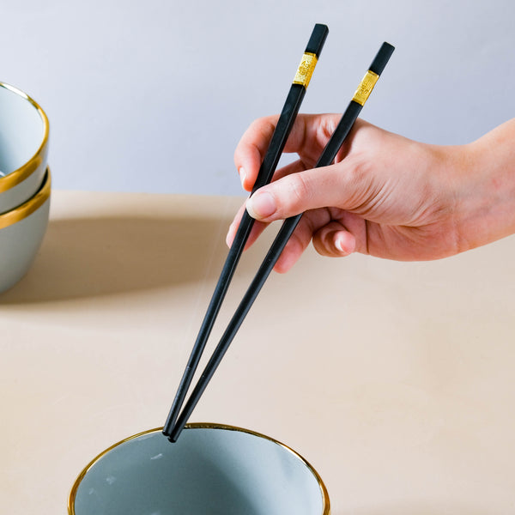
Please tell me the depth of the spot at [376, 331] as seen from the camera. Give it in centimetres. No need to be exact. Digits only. 76
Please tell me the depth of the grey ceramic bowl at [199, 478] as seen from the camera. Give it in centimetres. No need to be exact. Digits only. 59
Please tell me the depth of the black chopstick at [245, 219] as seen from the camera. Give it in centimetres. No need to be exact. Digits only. 64
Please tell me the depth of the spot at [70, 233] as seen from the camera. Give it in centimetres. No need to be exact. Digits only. 85
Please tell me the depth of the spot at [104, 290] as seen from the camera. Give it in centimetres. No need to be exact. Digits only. 79
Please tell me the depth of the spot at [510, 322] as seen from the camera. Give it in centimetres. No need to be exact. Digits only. 77
